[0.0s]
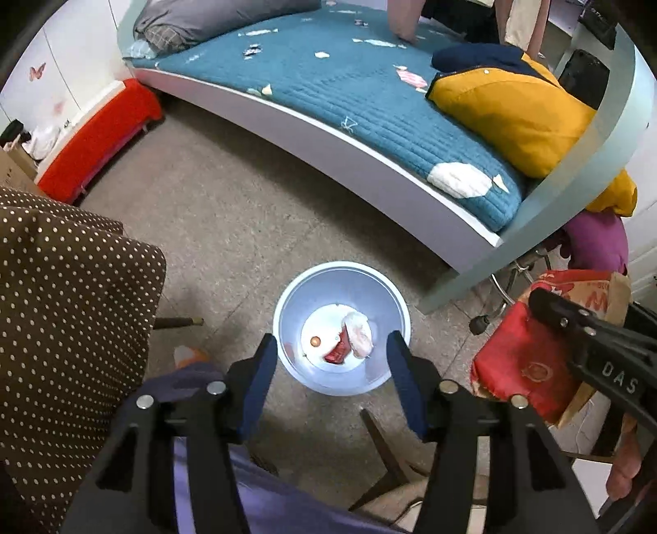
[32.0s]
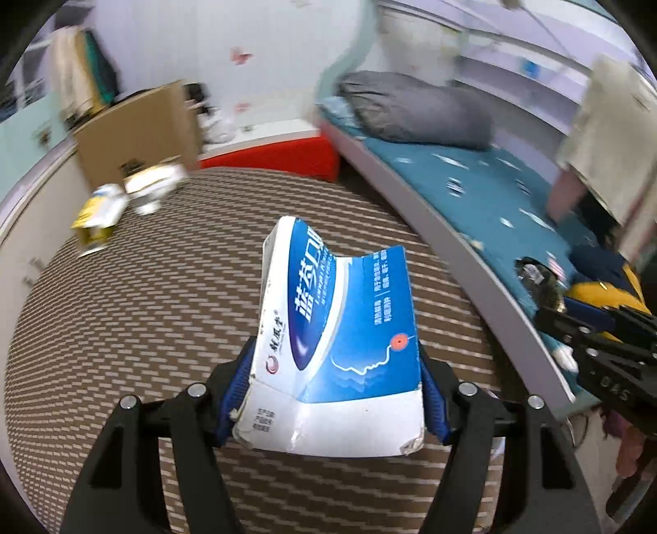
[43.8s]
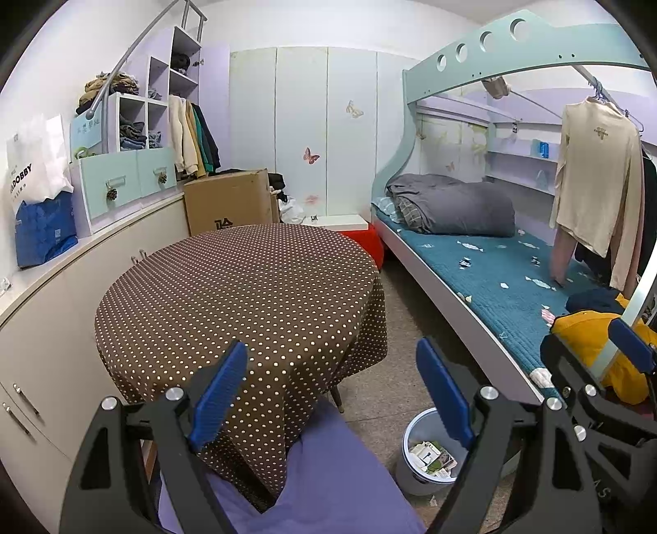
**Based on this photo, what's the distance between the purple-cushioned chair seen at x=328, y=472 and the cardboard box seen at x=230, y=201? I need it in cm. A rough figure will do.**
126 cm

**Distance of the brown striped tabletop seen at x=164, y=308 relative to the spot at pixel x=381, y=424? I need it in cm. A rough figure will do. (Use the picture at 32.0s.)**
19 cm

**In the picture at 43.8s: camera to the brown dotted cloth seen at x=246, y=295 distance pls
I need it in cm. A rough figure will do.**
37 cm

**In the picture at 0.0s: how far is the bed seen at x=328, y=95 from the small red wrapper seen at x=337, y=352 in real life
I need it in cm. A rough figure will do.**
60 cm

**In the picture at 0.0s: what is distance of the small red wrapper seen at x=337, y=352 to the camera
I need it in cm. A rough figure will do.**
64 cm

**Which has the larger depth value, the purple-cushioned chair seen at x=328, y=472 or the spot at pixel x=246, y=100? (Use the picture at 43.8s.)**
the spot at pixel x=246, y=100

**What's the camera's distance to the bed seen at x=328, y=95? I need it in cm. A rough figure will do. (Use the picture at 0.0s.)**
41 cm

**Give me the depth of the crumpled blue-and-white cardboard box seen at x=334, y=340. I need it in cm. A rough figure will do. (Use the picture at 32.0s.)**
11 cm

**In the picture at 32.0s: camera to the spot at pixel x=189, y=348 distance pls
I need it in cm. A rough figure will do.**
16 cm

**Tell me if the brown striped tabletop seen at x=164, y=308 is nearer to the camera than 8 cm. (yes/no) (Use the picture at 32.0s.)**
no

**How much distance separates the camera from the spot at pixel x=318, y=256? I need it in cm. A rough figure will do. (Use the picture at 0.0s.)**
76 cm

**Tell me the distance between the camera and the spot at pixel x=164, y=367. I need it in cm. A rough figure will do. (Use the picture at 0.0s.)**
64 cm

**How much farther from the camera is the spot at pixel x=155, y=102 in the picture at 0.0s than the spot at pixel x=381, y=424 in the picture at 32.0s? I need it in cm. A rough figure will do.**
79 cm

